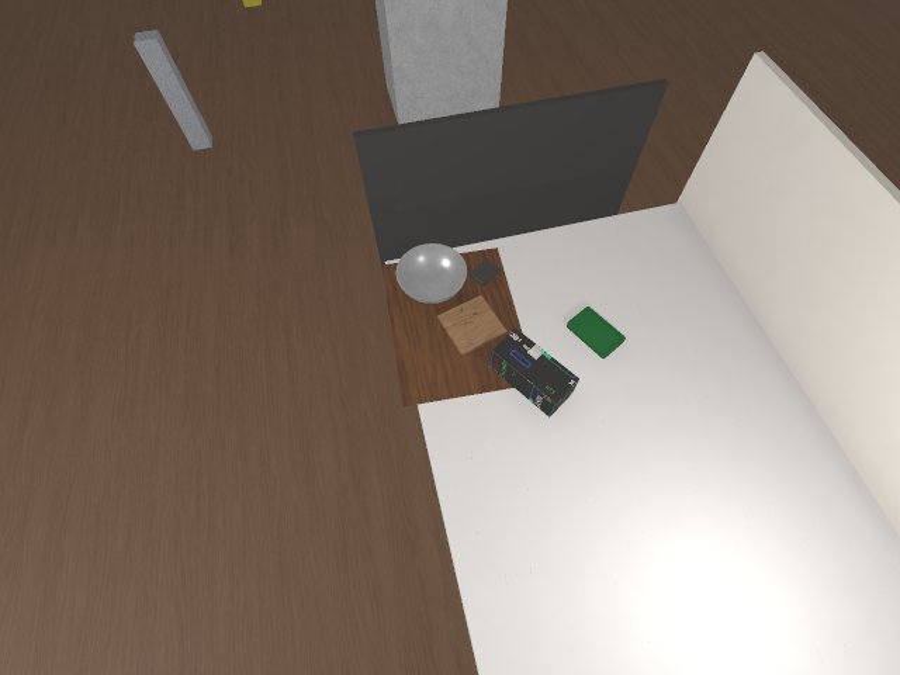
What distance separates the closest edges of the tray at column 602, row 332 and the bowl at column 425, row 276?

around 26.4 cm

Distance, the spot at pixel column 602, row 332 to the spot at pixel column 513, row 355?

around 25.7 cm

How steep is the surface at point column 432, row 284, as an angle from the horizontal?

around 0 deg

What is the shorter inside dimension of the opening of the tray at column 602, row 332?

around 7.1 cm

